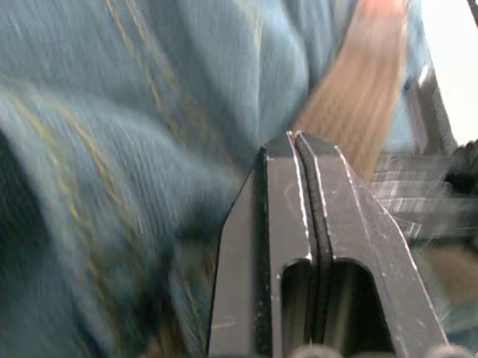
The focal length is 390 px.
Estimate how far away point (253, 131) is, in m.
0.11
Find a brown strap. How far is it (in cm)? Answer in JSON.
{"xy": [346, 112], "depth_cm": 12.7}
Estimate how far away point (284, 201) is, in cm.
6.6
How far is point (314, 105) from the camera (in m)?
0.12
